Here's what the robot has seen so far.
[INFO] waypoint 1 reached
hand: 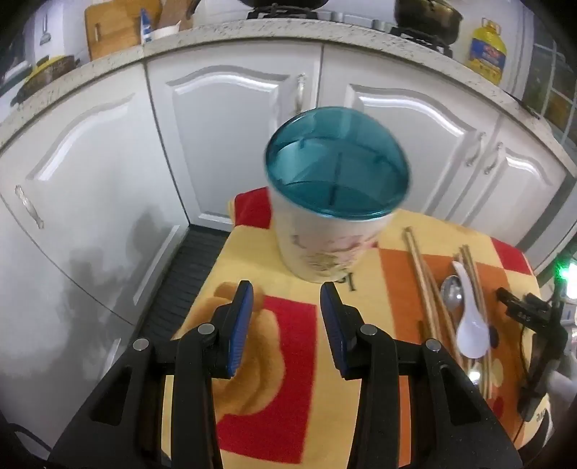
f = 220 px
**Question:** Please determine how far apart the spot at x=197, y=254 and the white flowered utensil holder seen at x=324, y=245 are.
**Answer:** 0.789 metres.

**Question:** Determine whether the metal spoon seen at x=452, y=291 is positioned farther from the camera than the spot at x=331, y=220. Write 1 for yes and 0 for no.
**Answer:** 1

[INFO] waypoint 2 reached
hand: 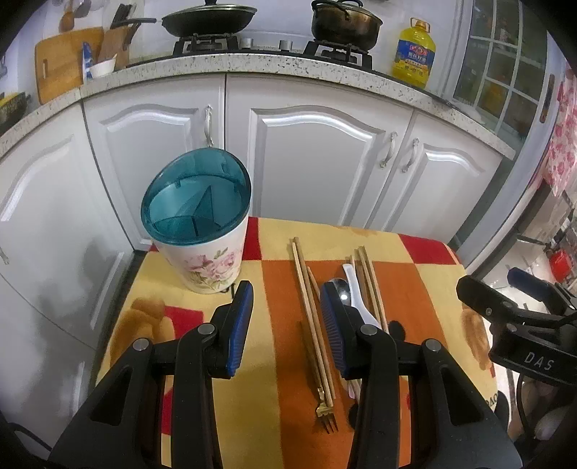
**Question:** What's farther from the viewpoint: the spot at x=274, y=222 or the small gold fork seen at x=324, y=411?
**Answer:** The spot at x=274, y=222.

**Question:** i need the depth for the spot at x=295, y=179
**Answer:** 0.578 metres.

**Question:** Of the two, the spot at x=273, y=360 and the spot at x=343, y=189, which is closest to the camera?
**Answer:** The spot at x=273, y=360.

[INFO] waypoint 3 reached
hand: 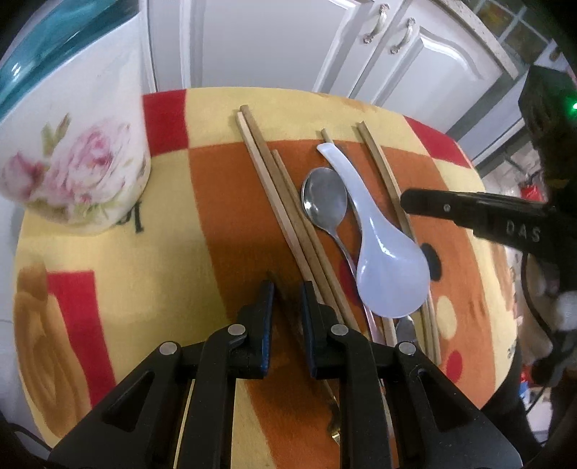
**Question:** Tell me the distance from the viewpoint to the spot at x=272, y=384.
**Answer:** 0.107 metres.

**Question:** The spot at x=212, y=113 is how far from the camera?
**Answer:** 0.165 metres.

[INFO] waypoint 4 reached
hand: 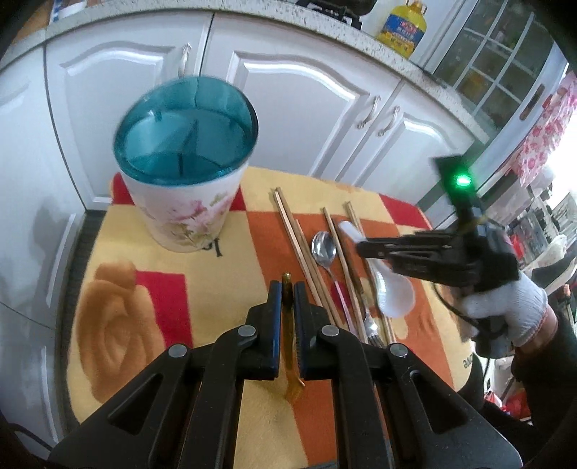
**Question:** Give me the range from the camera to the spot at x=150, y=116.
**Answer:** 0.158 metres.

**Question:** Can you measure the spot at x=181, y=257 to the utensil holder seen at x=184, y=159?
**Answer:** 0.104 metres.

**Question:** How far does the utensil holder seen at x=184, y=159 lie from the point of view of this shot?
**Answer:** 0.164 metres.

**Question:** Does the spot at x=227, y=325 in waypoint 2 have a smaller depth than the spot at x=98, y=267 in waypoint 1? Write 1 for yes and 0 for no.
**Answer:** 1

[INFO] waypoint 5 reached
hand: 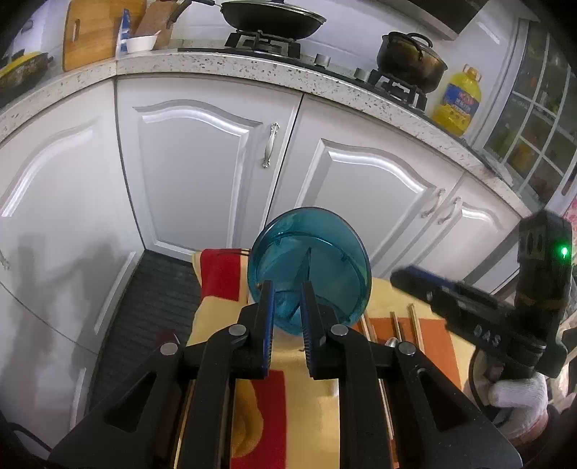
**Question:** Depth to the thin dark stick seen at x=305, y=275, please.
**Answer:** 0.237 metres.

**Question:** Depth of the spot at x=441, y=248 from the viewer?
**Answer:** 0.627 metres.

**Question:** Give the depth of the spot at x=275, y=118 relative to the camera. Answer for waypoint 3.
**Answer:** 0.177 metres.

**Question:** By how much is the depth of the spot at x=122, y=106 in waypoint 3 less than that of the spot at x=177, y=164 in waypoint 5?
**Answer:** 0.423 metres.

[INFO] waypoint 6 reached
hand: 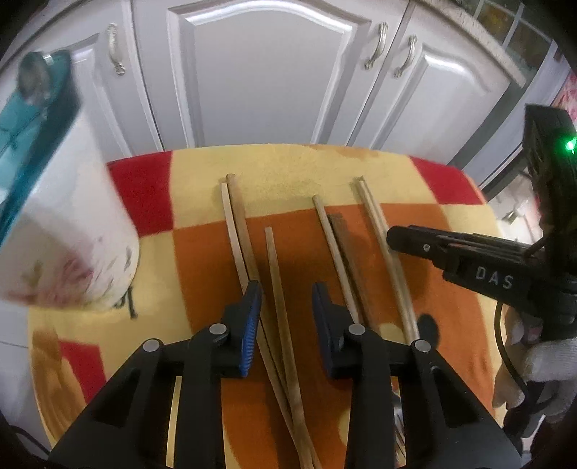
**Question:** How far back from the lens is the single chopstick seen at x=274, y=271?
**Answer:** 0.149 metres.

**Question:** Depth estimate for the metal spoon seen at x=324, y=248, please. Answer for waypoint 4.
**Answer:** 0.276 metres.

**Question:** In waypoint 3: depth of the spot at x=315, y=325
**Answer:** 0.084 metres.

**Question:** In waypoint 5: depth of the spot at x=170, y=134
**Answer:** 0.429 metres.

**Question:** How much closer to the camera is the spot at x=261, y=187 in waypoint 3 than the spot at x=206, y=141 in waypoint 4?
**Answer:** 0.040 metres.

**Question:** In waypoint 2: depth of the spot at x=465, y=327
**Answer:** 0.259 metres.

